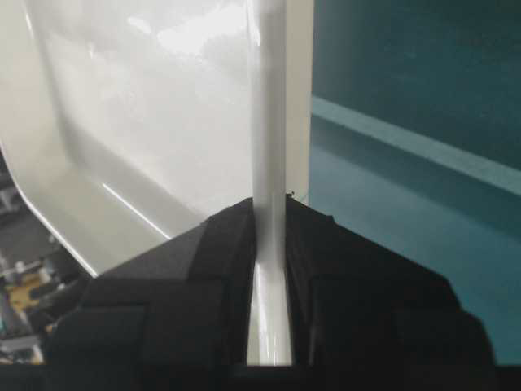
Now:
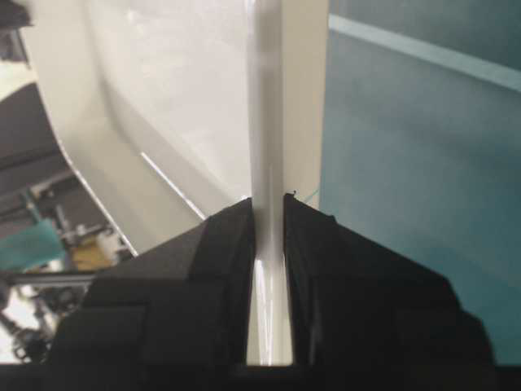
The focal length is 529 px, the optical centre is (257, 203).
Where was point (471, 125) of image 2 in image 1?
[353, 181]
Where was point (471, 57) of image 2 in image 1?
[345, 109]
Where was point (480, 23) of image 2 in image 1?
[349, 73]
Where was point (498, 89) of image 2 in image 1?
[374, 144]
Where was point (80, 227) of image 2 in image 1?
[19, 264]
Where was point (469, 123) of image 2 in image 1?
[350, 180]
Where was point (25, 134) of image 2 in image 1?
out of view
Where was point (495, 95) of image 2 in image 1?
[372, 151]
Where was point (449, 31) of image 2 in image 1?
[321, 81]
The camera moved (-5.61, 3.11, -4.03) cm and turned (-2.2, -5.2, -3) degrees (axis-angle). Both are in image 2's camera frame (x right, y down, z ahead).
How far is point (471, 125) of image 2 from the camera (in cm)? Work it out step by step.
Match in image 1: (353, 181)
Lens distortion: small
Without the rotation = (353, 181) rotated by (2.2, 5.2, 3) degrees = (405, 166)
Parallax in x = 405 - 471 = -66 px
Pixels from centre = 405 - 257 = 148 px
Depth = (focal length * move right - pixels from centre * move ahead) / parallax = (529 * (-5.61) - 148 * (-4.03)) / (-66) = (-2967.69 - (-596.44)) / (-66) = -2371.25 / (-66) = 35.9 cm
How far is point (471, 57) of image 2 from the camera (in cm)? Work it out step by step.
Match in image 1: (345, 109)
Lens distortion: small
Without the rotation = (345, 109) rotated by (2.2, 5.2, 3) degrees = (402, 92)
Parallax in x = 402 - 471 = -69 px
Pixels from centre = 402 - 257 = 145 px
Depth = (focal length * move right - pixels from centre * move ahead) / parallax = (529 * (-5.61) - 145 * (-4.03)) / (-69) = (-2967.69 - (-584.35)) / (-69) = -2383.34 / (-69) = 34.5 cm
